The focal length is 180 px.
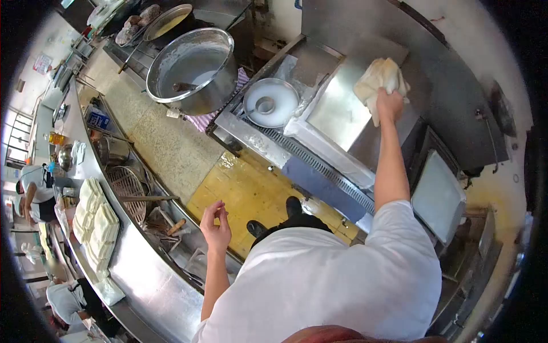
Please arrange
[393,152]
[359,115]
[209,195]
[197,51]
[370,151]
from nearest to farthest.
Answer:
1. [393,152]
2. [370,151]
3. [197,51]
4. [359,115]
5. [209,195]

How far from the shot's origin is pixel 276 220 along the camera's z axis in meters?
1.416

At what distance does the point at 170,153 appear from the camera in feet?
5.175

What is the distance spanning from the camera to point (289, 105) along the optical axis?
71.4 cm

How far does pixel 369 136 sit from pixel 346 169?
19.4cm

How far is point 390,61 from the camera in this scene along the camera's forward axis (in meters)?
0.384

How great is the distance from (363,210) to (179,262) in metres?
1.453

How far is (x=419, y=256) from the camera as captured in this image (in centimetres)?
15.2

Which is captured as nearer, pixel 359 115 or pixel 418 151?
pixel 418 151

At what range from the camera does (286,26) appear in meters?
1.142

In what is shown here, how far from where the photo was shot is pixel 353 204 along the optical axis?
67.8 cm

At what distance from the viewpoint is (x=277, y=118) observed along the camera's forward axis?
72.3 cm

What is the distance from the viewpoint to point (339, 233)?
1.370 metres

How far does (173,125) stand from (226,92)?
4.093 feet

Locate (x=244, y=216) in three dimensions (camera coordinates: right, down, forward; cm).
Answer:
(-22.2, 39.3, 145.7)

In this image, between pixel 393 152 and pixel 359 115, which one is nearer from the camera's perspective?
pixel 393 152

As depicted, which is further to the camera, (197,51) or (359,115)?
(359,115)

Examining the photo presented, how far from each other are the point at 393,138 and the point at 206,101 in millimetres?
702

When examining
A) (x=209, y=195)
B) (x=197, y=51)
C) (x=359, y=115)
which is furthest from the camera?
(x=209, y=195)

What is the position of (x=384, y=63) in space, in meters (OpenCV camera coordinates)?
(0.375, -0.352, 0.405)

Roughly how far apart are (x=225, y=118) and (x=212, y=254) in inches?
21.79

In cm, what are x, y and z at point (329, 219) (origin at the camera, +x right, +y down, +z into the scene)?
(51.7, 42.8, 143.7)

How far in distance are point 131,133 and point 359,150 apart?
2.283 meters
